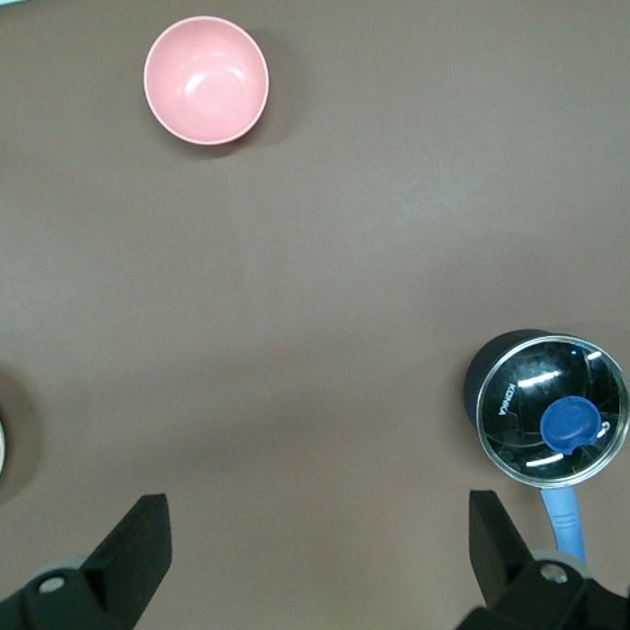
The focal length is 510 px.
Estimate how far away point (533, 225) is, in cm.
62.1
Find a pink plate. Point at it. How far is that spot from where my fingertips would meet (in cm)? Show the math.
Where the fingertips would meet: pixel (320, 502), depth ≈ 16.4 cm
Pink plate: pixel (206, 72), depth ≈ 59.6 cm
Forward = object depth − fingertip depth = 59.6 − 16.4 = 43.2 cm
Right of the fingertips ≈ -16.3 cm
Down from the fingertips ≈ -34.8 cm
Total distance = √(forward² + right² + down²) = √(43.2² + (-16.3)² + (-34.8)²) = 57.8 cm
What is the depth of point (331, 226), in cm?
62.0
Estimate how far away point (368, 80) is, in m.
0.602
